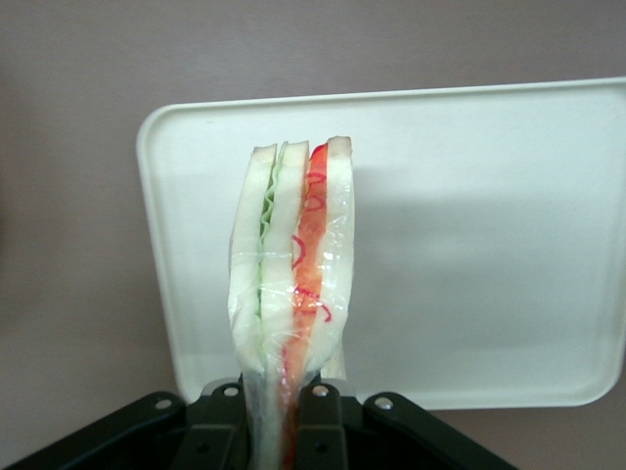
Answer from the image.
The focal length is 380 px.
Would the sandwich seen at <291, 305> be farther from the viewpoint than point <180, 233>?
No
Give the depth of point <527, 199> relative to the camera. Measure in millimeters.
289 mm
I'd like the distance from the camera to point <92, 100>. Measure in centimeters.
28.6 cm
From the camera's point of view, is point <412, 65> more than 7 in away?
Yes
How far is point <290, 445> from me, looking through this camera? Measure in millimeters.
112 mm
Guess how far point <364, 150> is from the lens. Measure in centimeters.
28.5 cm
